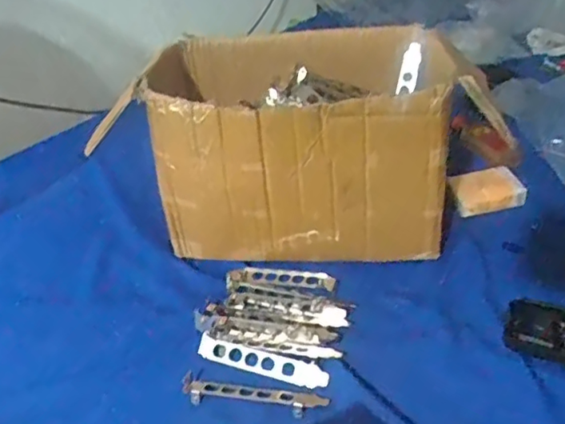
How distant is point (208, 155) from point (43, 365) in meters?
0.246

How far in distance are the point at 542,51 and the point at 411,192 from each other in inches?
24.76

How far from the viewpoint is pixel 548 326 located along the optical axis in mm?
502

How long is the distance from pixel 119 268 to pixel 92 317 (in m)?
0.070

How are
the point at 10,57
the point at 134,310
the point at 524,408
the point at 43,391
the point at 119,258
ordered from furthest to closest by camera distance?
the point at 10,57, the point at 119,258, the point at 134,310, the point at 43,391, the point at 524,408

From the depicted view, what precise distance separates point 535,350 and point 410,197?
17.6 cm

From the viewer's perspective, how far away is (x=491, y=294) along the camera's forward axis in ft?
1.854

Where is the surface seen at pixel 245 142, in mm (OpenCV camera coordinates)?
(-33, -63, 524)

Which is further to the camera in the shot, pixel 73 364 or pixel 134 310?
pixel 134 310

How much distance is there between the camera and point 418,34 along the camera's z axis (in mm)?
640

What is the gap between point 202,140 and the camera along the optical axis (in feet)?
1.753

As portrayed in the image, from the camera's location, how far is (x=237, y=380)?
504 millimetres

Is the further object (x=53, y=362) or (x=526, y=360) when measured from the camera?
(x=53, y=362)

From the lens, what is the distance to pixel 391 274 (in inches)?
23.57

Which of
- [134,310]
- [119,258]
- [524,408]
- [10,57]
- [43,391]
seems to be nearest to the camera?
[524,408]

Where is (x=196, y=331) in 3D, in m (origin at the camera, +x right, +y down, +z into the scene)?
(-0.082, 0.114, 0.551)

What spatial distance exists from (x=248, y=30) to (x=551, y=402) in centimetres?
126.8

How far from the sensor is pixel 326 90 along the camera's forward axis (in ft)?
2.199

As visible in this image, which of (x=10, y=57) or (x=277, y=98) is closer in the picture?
(x=277, y=98)

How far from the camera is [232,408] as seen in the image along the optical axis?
48.5cm

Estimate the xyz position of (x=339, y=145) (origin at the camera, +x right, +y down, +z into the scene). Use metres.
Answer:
(0.052, -0.061, 0.526)

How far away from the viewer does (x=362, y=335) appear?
21.07 inches

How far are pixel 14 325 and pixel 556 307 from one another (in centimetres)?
52.4
